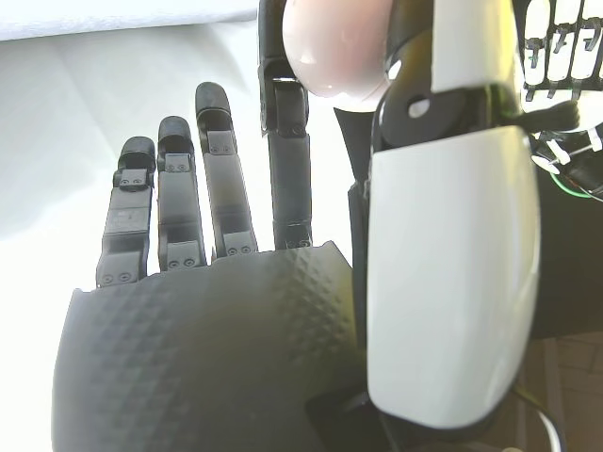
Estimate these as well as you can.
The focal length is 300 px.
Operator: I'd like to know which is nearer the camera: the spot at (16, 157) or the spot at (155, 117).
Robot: the spot at (16, 157)
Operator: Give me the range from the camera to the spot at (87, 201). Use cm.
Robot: 29.4 centimeters
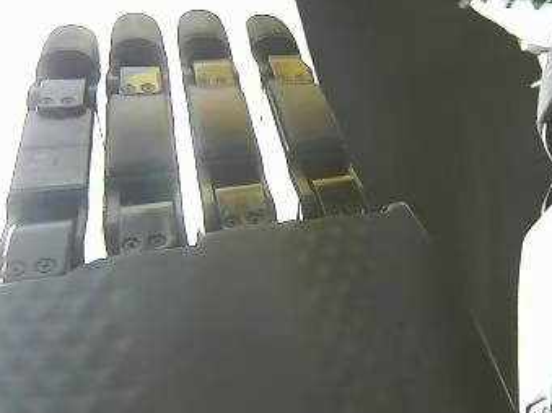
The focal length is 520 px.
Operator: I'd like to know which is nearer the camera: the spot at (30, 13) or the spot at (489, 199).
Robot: the spot at (30, 13)
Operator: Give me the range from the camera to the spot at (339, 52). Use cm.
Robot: 84.1 centimeters
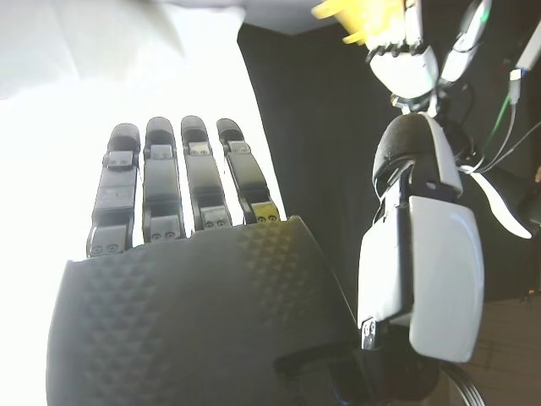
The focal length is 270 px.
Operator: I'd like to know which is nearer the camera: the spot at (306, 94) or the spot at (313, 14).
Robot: the spot at (313, 14)
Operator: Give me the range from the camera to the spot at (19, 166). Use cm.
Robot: 32.7 centimeters
